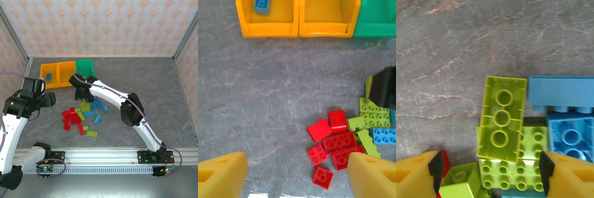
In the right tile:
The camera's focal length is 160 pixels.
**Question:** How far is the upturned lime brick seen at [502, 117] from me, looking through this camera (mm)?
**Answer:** 130

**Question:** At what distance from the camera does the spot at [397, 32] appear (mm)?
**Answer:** 154

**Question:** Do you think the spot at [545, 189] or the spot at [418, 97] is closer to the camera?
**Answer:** spot at [545, 189]

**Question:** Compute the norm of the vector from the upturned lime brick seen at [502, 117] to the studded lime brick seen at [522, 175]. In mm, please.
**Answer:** 64

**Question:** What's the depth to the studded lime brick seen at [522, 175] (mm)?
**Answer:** 152

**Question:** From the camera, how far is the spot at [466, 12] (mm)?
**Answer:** 140

